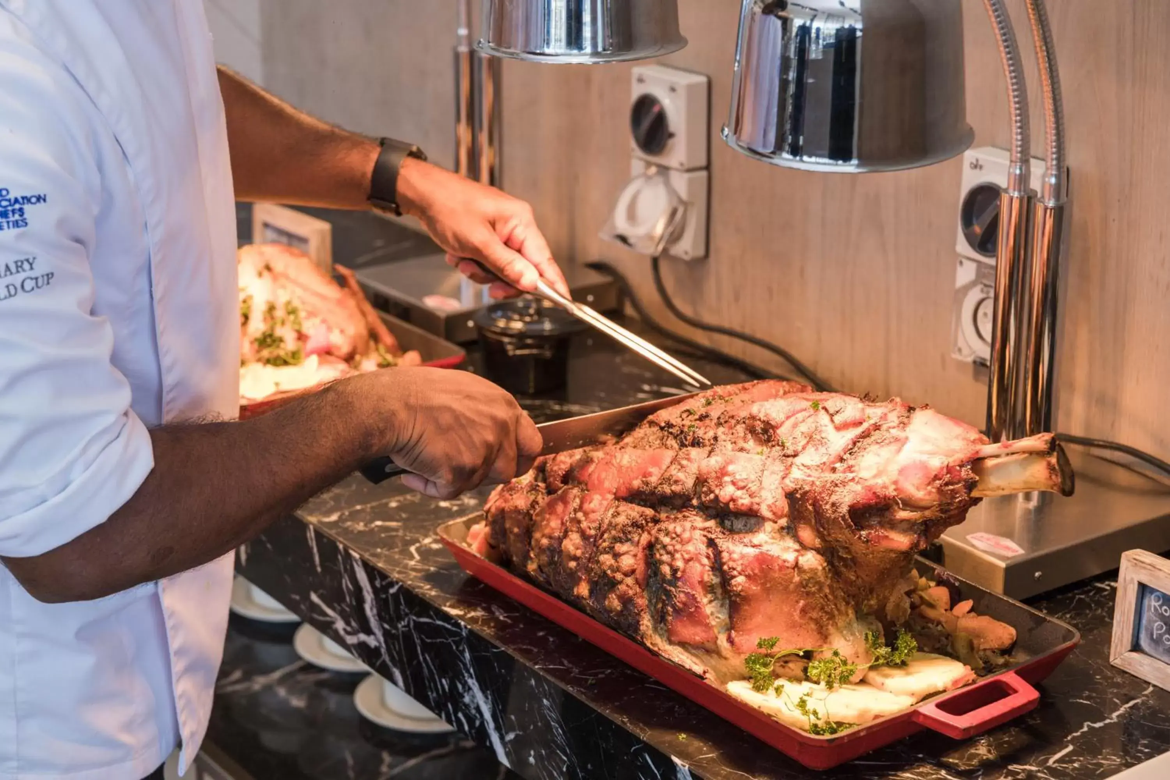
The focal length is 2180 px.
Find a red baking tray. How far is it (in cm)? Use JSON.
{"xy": [799, 744], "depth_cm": 158.6}
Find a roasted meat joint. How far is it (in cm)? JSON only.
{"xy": [773, 545], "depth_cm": 167.1}
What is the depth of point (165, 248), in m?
1.653
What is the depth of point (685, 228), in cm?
235.4
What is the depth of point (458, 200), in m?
2.030
